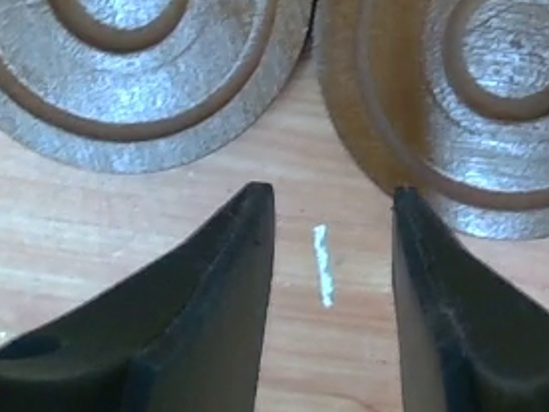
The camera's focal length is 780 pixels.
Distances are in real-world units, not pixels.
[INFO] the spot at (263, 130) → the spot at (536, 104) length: 78 millimetres
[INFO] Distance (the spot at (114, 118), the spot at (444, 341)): 162 millimetres
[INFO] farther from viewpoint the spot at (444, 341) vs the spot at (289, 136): the spot at (289, 136)
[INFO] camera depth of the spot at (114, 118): 222 millimetres
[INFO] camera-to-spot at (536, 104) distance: 205 millimetres
